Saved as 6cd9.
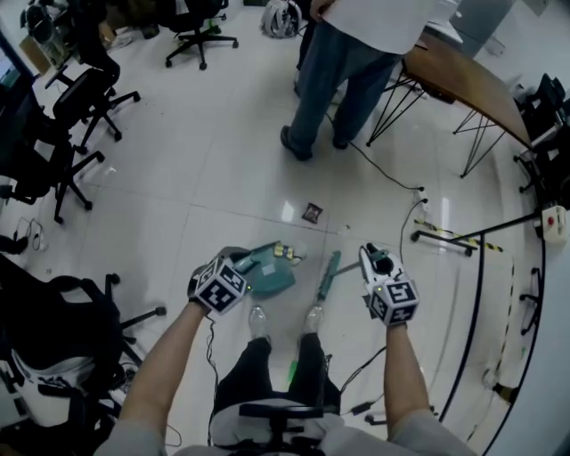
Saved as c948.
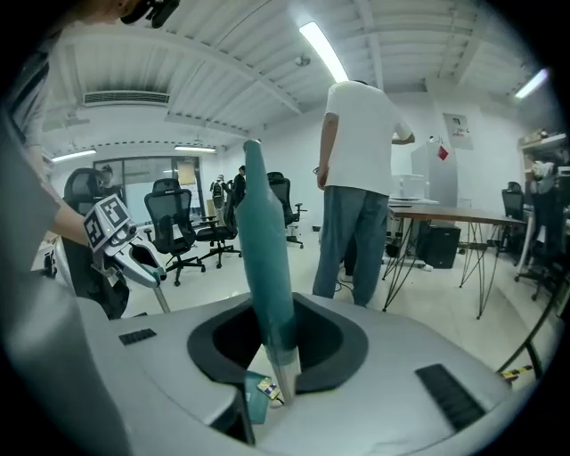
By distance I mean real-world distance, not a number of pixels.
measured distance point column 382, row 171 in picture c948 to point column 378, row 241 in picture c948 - 15.5 inches.
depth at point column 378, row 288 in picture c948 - 39.1 inches.
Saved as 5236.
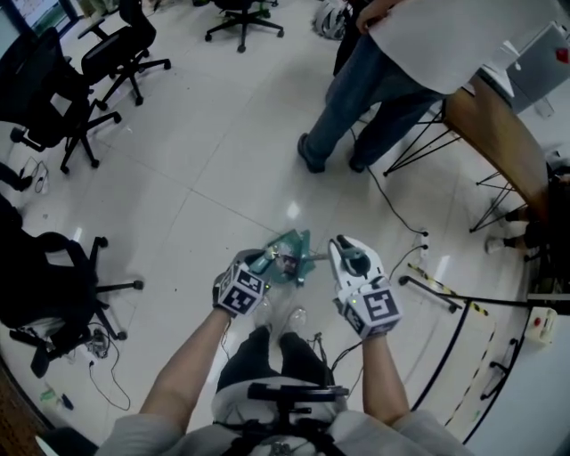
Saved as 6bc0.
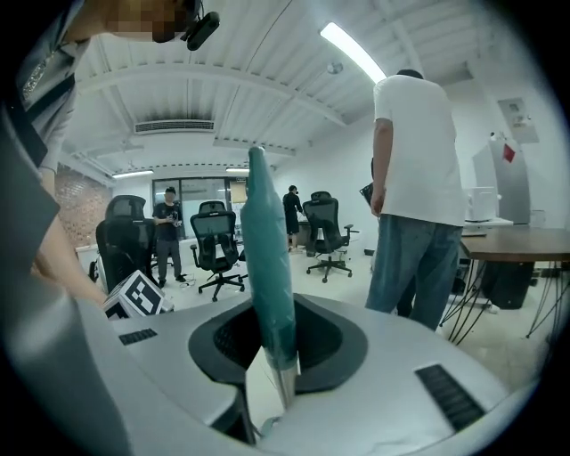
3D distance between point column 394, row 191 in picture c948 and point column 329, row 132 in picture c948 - 39.1 inches.
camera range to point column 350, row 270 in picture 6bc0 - 66.6 inches.
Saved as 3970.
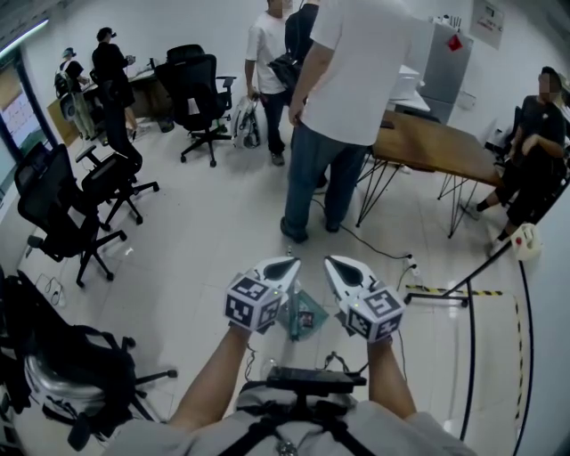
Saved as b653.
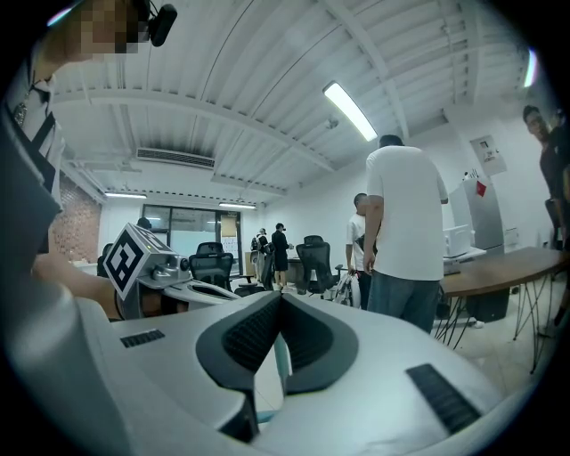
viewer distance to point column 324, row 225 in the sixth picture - 120.5 inches.
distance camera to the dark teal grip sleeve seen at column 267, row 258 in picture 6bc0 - 2.8 inches.
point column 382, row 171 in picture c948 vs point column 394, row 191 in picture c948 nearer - Point column 382, row 171 in picture c948.
